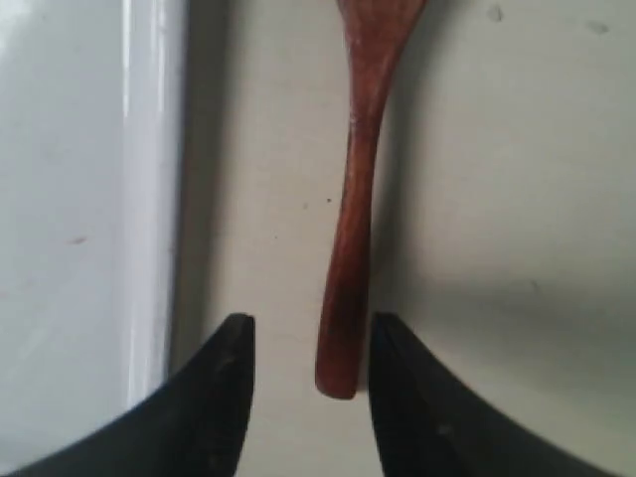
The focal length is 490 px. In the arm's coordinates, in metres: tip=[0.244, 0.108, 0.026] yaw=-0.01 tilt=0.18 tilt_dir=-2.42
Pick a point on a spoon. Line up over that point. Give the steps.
Spoon: pixel (357, 220)
Going straight down, the gripper lands at: (327, 274)
Error right in the image ≈ 0.007 m
Error up in the image ≈ 0.020 m
Image right, in the arm's axes = (cos(yaw), sin(yaw)) = (cos(-0.01), sin(-0.01)) = (1.000, -0.010)
Image up, in the arm's axes = (-sin(yaw), cos(yaw)) = (0.010, 1.000)
Move = error right × image right + error up × image up = 0.007 × (1.000, -0.010) + 0.020 × (0.010, 1.000) = (0.007, 0.020) m
New position = tip + move = (0.244, 0.108) + (0.007, 0.020) = (0.251, 0.128) m
Length of the move = √(0.007² + 0.020²) = 0.021 m
Lined up already (within 0.02 m)? 0.021 ≥ 0.02, so no
